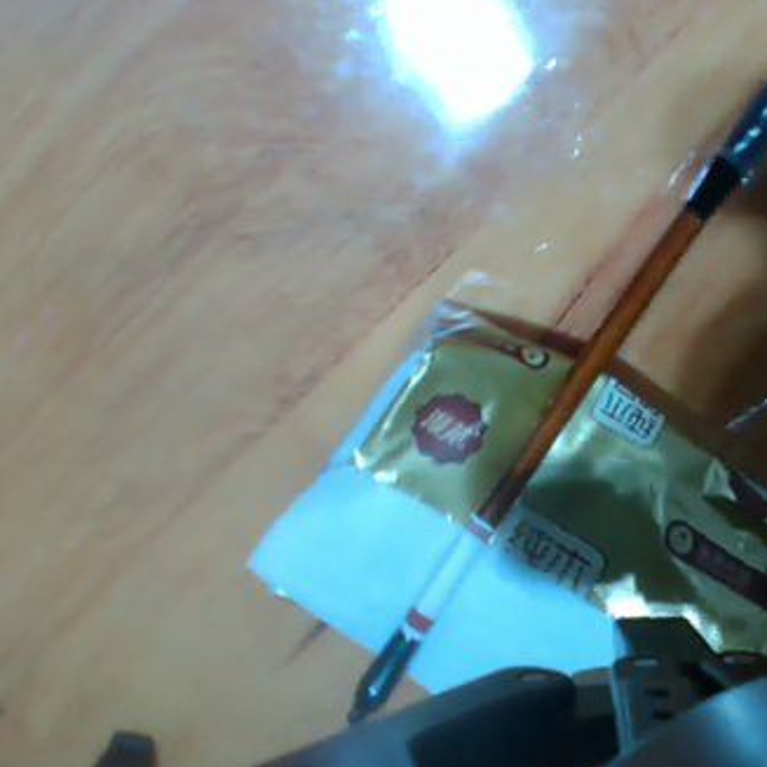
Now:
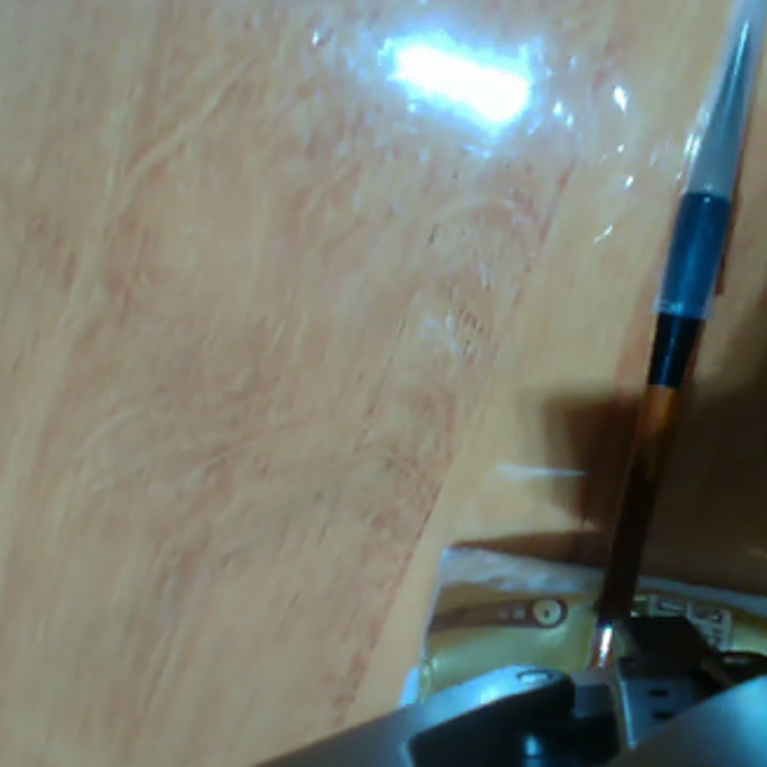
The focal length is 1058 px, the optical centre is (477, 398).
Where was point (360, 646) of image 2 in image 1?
[323, 359]
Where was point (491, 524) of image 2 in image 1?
[481, 298]
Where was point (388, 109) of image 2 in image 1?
out of view
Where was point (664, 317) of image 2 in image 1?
[719, 159]
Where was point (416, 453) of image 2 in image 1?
[450, 211]
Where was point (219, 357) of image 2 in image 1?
[322, 58]
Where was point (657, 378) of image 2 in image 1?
[693, 206]
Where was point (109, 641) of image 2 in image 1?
[96, 270]
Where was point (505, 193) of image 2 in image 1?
[624, 25]
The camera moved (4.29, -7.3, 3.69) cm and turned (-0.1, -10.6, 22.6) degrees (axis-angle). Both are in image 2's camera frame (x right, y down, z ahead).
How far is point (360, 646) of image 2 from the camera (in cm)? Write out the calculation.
In image 1: (323, 359)
Lens distortion: small
With the camera's turn undone = (323, 359) rotated by (0.1, 10.6, -22.6) degrees = (511, 381)
Parallax in y = 381 − 646 = -265 px
Pixels from centre = 381 − 398 = -17 px
Depth = (focal length × move down − pixels from centre × move ahead) / parallax = (1058 × (-7.3) − (-17) × 3.69) / (-265) = (-7723.4 − (-62.73)) / (-265) = -7660.67 / (-265) = 28.9 cm
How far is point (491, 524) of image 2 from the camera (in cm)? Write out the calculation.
In image 1: (481, 298)
Lens distortion: small
With the camera's turn undone = (481, 298) rotated by (0.1, 10.6, -22.6) degrees = (634, 262)
Parallax in y = 262 − 524 = -262 px
Pixels from centre = 262 − 398 = -136 px
Depth = (focal length × move down − pixels from centre × move ahead) / parallax = (1058 × (-7.3) − (-136) × 3.69) / (-262) = (-7723.4 − (-501.84)) / (-262) = -7221.56 / (-262) = 27.6 cm
